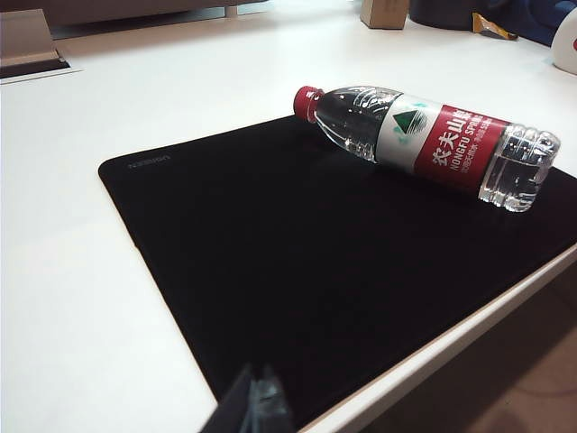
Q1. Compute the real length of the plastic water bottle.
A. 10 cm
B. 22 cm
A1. B

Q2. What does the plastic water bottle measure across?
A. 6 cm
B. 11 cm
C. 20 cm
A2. A

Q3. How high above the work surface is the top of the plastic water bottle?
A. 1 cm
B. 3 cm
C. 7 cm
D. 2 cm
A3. C

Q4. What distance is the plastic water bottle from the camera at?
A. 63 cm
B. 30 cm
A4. B

